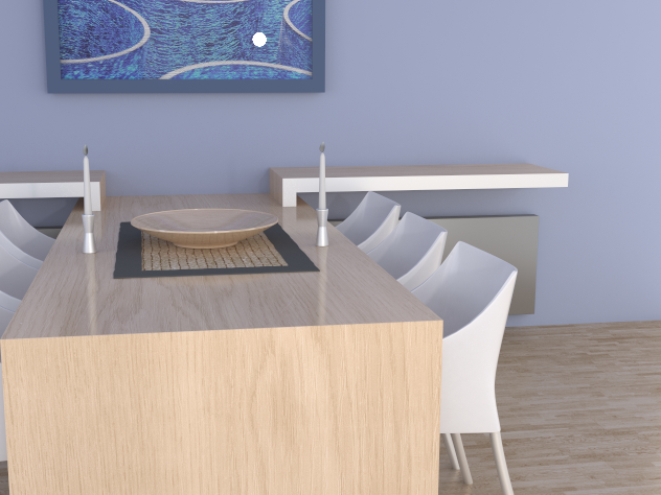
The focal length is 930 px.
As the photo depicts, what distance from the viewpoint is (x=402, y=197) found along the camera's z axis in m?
4.55

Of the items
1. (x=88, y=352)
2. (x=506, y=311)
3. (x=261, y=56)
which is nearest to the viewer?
(x=88, y=352)

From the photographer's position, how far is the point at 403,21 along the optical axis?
4.39 meters

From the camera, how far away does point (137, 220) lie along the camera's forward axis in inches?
123

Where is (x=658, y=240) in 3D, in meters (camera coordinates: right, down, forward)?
(1.70, -0.04, 4.85)

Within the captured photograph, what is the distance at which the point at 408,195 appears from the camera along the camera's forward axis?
4.56m

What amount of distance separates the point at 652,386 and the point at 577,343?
2.11 ft

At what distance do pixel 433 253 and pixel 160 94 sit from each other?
185cm

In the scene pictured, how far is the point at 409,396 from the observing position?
2.21m

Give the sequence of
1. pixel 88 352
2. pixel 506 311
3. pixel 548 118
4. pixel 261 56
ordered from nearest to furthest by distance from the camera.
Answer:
pixel 88 352, pixel 506 311, pixel 261 56, pixel 548 118

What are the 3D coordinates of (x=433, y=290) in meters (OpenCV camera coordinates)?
(0.31, 0.13, 2.81)

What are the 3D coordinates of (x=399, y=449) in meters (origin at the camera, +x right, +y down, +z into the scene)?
(0.16, 0.48, 2.23)

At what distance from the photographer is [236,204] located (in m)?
4.05

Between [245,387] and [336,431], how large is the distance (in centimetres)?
25

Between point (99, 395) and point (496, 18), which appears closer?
point (99, 395)

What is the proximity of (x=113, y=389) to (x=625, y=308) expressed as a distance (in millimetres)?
3478

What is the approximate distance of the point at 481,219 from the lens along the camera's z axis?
15.0ft

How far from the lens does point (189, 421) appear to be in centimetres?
212

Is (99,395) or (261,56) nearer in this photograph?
(99,395)

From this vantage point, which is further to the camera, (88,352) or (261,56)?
(261,56)

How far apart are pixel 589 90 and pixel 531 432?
1988 millimetres

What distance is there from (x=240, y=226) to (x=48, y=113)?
4.72ft

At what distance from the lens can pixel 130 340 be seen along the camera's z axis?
206cm
